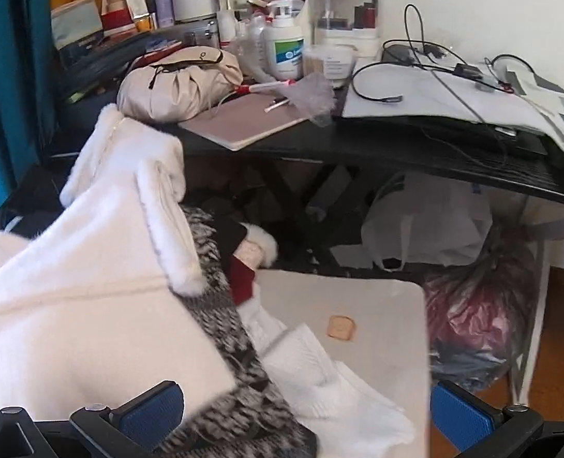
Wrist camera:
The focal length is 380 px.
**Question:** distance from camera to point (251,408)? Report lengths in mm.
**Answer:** Approximately 437 mm

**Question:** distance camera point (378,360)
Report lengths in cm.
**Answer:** Approximately 53.8 cm

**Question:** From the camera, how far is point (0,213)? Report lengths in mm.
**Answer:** Approximately 635 mm

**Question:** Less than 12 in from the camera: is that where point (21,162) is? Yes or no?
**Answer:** No

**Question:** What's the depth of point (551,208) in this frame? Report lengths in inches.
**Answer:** Approximately 39.2 in

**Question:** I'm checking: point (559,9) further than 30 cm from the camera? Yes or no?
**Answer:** Yes

